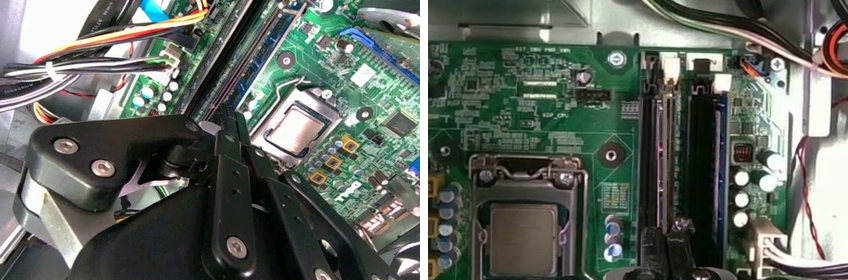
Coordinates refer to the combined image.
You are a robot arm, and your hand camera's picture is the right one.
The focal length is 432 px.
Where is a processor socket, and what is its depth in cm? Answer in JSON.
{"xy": [526, 236], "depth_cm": 18.9}
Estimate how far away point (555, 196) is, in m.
0.191
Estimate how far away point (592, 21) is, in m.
0.205
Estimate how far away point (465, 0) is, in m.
0.134
